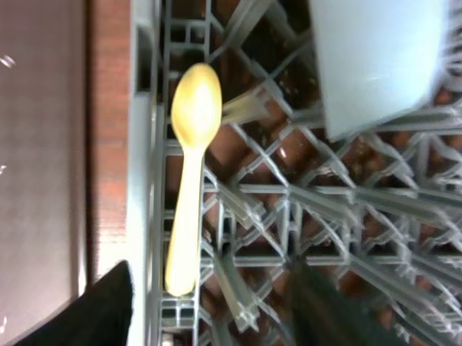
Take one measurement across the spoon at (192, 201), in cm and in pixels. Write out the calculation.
True span ≈ 15.9 cm
Opposite edges: (189, 292), (198, 63)
Apparent span = √((198 − 189)² + (292 − 63)²) = 229 px
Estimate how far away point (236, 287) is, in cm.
18.0
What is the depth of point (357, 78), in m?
0.132
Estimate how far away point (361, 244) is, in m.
0.246
